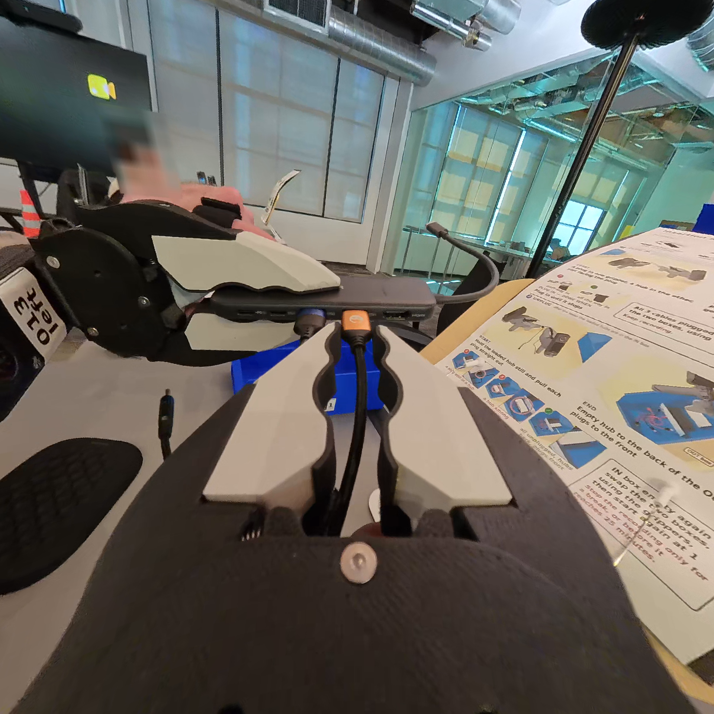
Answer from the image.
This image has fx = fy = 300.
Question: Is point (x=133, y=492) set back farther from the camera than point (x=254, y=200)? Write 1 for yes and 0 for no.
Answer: 0

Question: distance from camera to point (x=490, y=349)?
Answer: 14.0 in

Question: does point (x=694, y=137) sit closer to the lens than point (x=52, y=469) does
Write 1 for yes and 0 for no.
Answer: 0

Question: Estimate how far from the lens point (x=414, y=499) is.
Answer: 2.8 in

